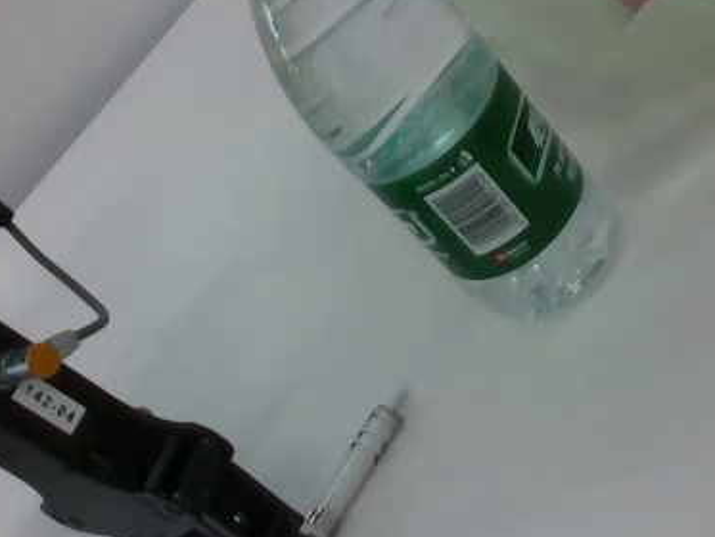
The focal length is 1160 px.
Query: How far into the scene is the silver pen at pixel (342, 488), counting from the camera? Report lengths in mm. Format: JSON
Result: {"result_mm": 408}
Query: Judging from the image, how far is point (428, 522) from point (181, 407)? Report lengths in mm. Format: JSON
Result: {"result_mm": 185}
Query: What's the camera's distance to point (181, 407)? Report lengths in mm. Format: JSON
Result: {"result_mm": 531}
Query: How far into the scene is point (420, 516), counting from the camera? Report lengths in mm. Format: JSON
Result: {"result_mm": 383}
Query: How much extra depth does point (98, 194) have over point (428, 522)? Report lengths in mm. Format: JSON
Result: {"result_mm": 386}
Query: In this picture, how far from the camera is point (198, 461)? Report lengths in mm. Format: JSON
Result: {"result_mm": 340}
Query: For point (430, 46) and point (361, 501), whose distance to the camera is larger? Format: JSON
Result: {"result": "point (361, 501)"}
